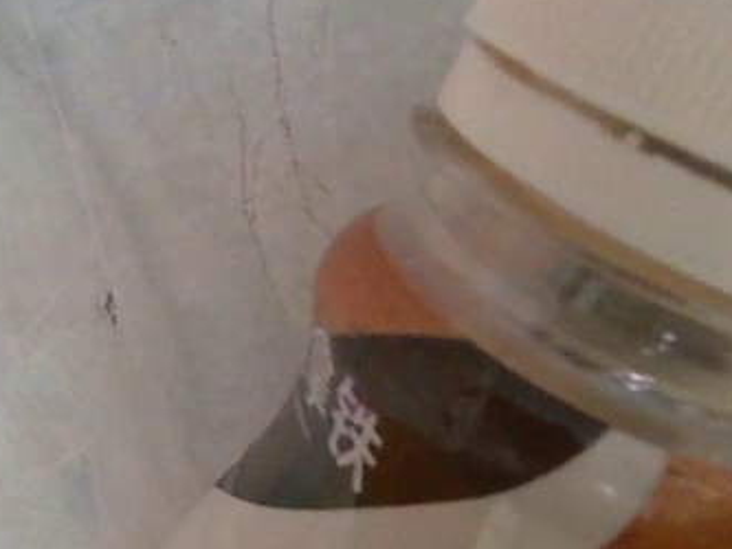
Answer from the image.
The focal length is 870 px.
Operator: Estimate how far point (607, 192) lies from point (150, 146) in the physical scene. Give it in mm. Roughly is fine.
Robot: ~53 mm
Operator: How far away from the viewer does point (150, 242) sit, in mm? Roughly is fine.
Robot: ~98 mm
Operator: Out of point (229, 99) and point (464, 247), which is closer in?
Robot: point (464, 247)
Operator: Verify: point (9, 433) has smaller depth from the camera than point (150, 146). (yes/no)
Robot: no
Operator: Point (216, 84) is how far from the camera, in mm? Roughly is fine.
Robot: ~87 mm
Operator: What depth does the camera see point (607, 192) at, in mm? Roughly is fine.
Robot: ~58 mm
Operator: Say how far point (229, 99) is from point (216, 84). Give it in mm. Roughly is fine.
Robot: ~2 mm
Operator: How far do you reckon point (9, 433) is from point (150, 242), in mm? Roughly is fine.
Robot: ~44 mm
